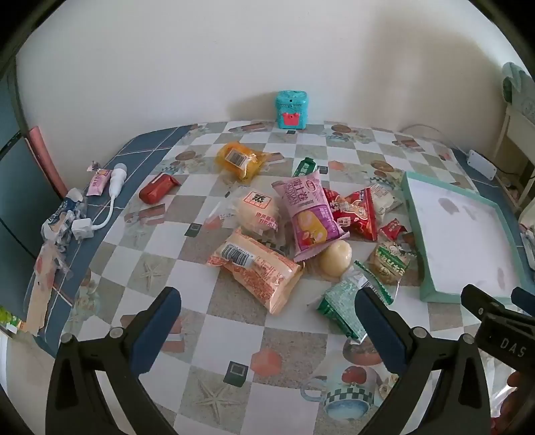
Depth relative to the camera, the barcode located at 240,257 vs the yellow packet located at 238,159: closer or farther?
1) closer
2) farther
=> 1) closer
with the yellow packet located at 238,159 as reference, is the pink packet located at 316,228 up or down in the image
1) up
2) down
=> 2) down
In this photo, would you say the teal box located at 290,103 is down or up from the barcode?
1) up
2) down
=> 1) up
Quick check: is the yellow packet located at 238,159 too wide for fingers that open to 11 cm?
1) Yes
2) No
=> 2) No
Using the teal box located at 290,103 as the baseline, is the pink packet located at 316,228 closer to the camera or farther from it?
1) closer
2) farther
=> 1) closer
